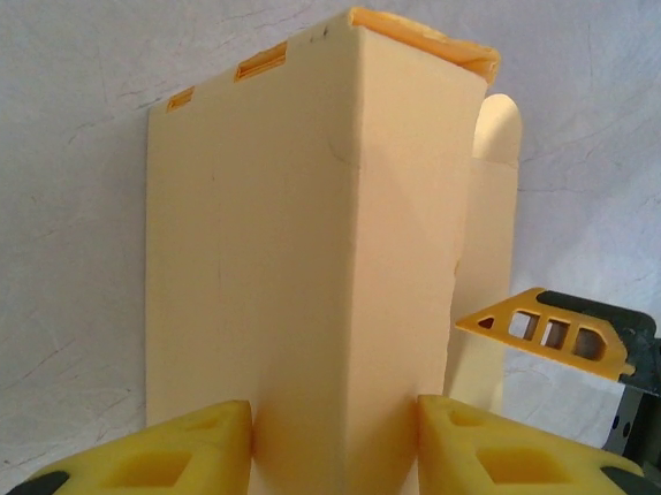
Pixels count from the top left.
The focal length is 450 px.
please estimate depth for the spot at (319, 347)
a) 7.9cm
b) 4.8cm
a) 7.9cm
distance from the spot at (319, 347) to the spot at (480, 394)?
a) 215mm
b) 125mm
a) 215mm
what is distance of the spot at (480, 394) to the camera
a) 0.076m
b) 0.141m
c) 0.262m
c) 0.262m
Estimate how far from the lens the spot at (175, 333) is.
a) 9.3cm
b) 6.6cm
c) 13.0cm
c) 13.0cm
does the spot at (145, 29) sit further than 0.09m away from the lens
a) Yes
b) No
a) Yes
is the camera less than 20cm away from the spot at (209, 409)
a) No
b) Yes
b) Yes
